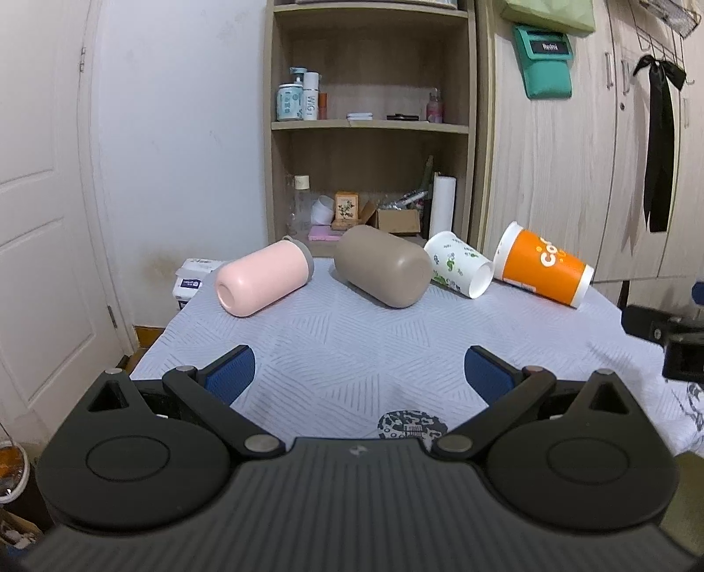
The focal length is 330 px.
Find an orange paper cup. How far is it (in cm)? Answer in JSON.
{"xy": [543, 271], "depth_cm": 37.7}
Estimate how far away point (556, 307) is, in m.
0.376
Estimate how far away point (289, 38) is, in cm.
76.2
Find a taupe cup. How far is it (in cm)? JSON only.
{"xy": [382, 266], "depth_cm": 35.3}
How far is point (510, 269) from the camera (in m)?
0.406
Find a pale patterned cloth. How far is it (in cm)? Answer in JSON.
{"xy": [352, 334], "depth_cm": 32.8}
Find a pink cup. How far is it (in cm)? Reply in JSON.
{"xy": [264, 278], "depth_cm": 34.8}
